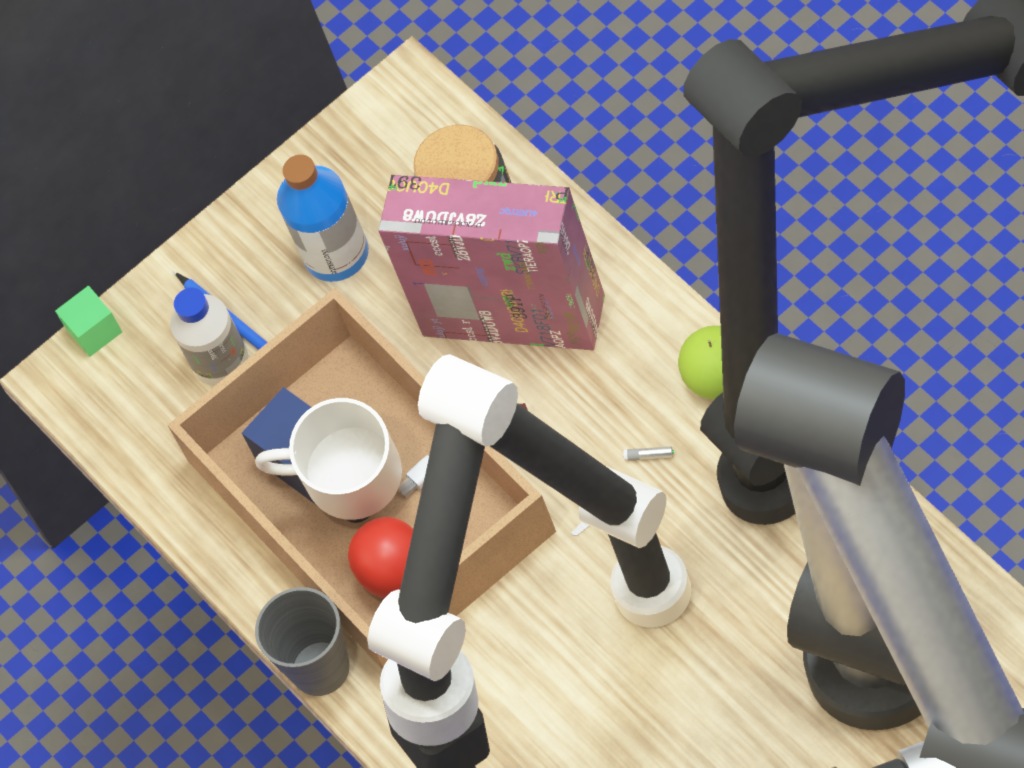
Quick one: depth of the plug seen at column 414, row 478? Answer in centimetres. No need to be exact.
Answer: 354
Quick one: depth of the spot at column 994, row 215? Answer in centimetres. No need to be exact.
Answer: 441
Quick one: depth of the cube seen at column 89, row 321? Answer in centimetres. No need to be exact.
Answer: 366
Quick one: depth of the spot at column 294, row 613? Answer in centimetres. No need to be exact.
Answer: 346
